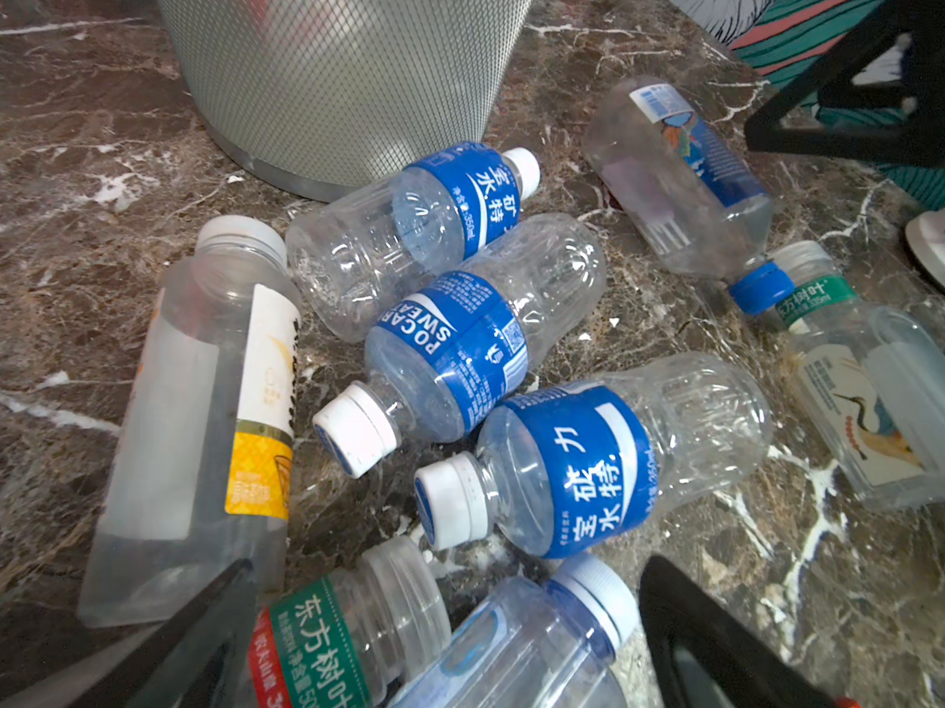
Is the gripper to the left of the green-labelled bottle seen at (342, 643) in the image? no
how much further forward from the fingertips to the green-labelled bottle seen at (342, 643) About 0.010 m.
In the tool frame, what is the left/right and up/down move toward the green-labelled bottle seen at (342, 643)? Left by 0.030 m, down by 0.041 m.
